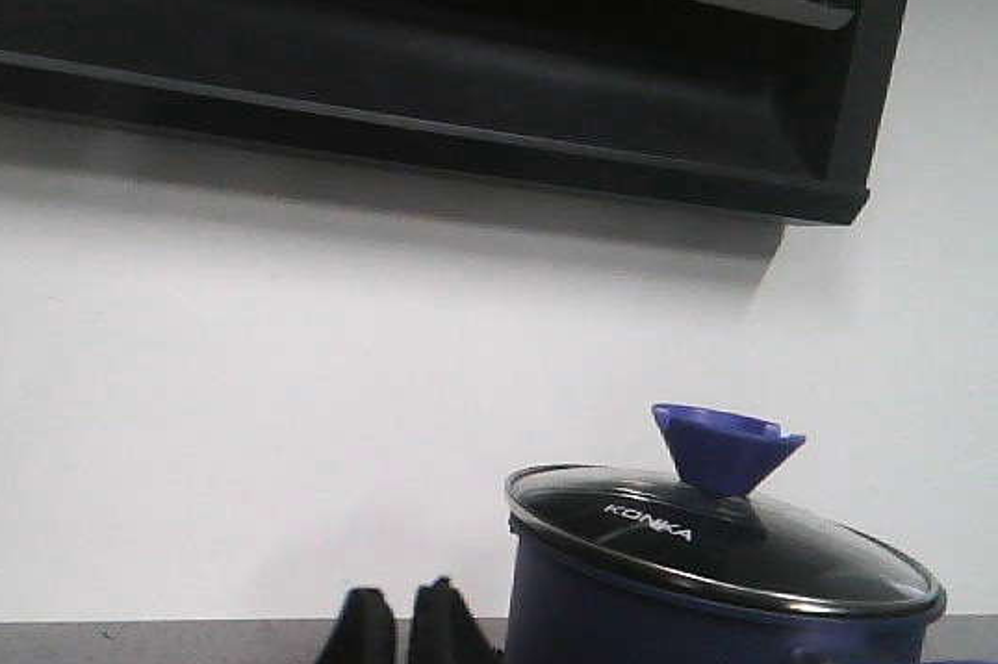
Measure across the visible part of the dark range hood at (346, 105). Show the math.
Real size ≈ 51.9 cm
Edges: (4, 105), (883, 105)
Apparent size = 883 − 4 = 879 px
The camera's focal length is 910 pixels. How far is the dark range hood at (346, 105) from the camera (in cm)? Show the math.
Distance from the camera = focal length × real size / apparent size = 910 × 51.9 / 879 = 53.7 cm
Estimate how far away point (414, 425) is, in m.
0.616
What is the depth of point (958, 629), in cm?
72.0
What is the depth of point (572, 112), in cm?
55.8
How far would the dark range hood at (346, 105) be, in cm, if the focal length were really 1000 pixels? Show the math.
Distance from the camera = focal length × real size / apparent size = 1000 × 51.9 / 879 = 59.0 cm
